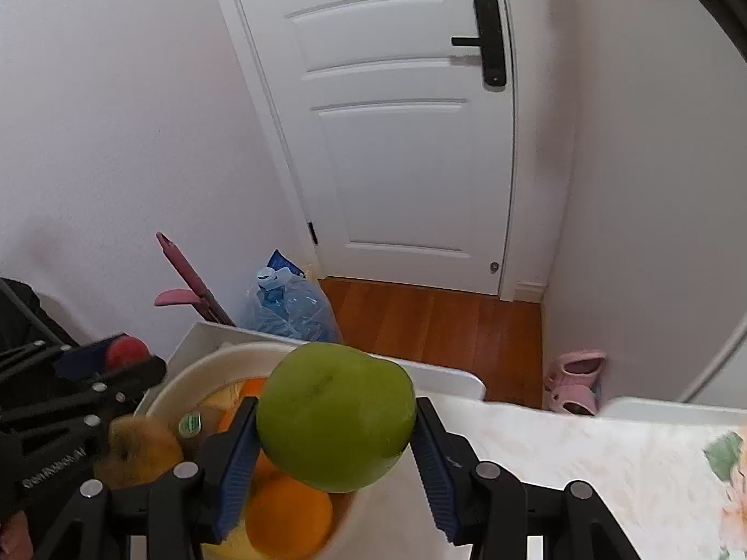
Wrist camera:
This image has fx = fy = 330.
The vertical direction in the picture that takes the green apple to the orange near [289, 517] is down.
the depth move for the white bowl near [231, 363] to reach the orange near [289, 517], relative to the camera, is closer
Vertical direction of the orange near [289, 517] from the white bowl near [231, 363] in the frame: down
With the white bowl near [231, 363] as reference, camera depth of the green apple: closer.
